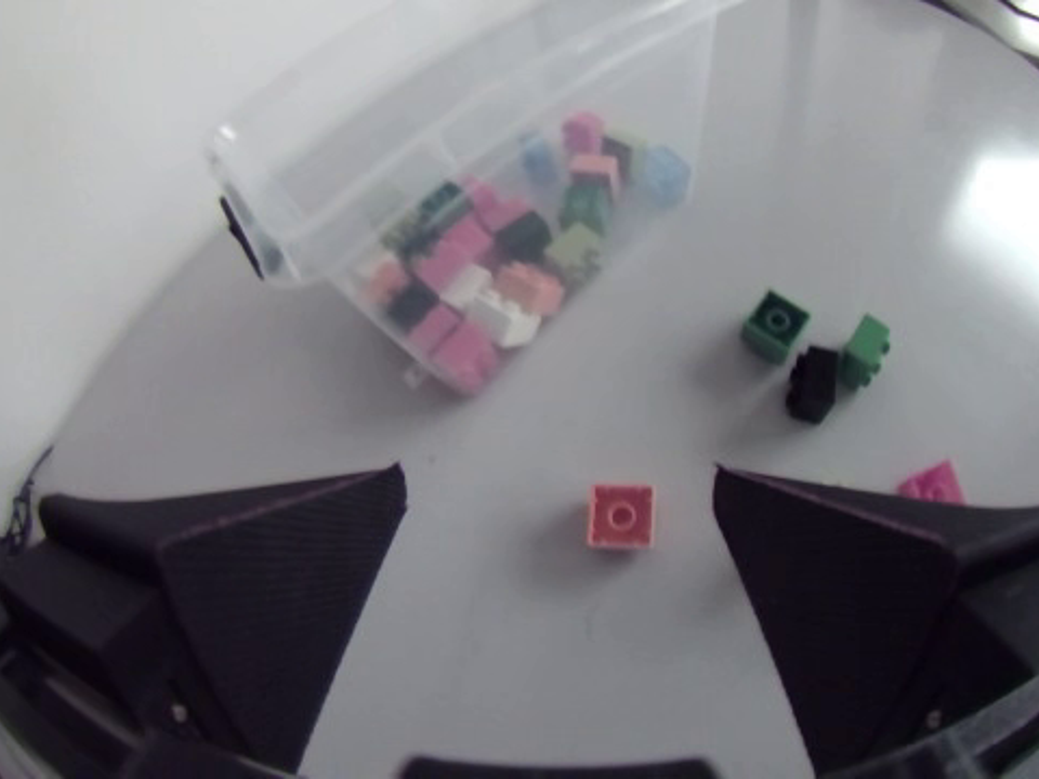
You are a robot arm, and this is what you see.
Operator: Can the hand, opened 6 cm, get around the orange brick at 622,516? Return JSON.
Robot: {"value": true}
